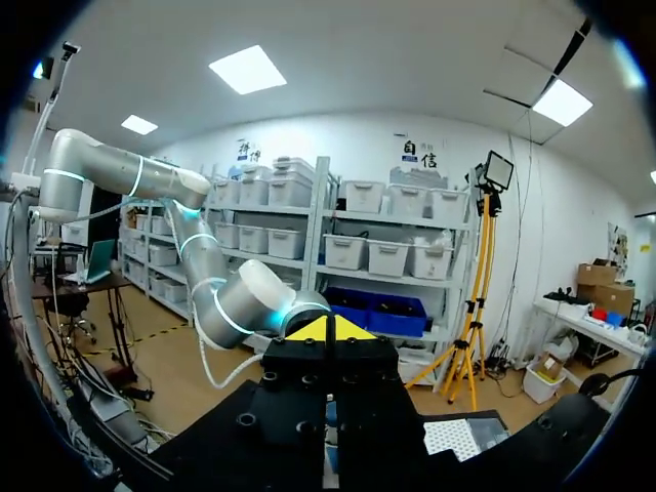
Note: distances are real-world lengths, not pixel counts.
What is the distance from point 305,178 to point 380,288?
1231mm

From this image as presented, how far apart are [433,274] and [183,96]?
3217mm

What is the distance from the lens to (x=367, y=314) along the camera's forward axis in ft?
4.802

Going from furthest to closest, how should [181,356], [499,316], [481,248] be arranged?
[499,316] > [181,356] > [481,248]

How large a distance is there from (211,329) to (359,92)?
7.421 ft

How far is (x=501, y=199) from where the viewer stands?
170.4 cm

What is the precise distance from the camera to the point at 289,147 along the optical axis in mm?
2300

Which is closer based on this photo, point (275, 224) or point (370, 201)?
point (370, 201)

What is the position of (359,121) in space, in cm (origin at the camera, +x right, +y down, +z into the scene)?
(29.4, -129.4, 211.7)

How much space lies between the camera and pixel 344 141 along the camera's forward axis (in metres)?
2.144

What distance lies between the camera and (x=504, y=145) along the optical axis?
5.564 ft

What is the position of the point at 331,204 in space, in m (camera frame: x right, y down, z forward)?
(-0.008, -0.307, 1.892)

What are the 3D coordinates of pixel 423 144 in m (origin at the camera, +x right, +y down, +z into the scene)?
(0.943, -0.984, 1.941)

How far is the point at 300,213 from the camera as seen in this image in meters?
1.651

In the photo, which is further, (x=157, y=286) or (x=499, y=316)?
(x=157, y=286)

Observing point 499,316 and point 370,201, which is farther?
point 499,316

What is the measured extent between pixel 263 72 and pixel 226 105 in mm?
900

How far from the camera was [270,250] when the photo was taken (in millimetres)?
1769

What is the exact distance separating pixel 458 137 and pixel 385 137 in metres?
0.817

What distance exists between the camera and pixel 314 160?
2213 millimetres

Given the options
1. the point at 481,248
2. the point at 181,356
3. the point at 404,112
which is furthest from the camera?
the point at 404,112

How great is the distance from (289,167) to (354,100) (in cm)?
108.5

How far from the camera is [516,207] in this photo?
65.00 inches
